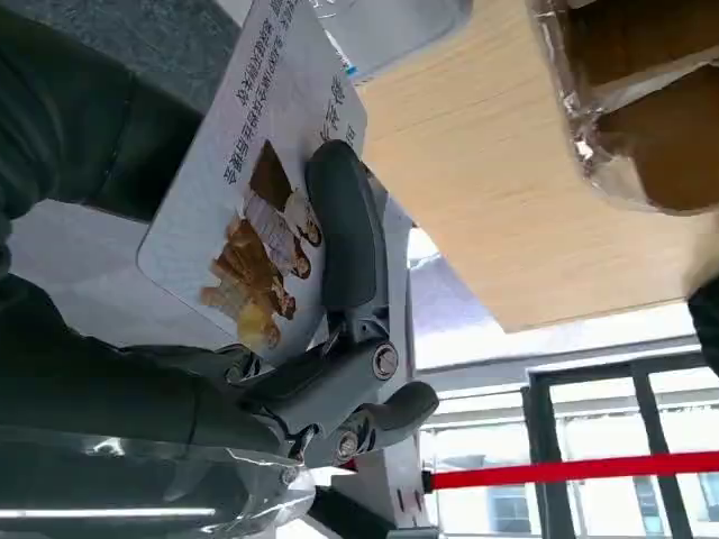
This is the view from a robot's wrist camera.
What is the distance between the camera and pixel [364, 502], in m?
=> 1.114m
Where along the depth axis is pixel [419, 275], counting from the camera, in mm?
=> 2162mm
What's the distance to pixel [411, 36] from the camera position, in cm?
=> 20.3cm
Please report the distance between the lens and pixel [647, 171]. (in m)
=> 0.134m
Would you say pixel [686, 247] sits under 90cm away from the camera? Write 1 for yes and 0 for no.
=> 1
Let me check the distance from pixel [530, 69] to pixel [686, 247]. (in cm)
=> 28.2cm
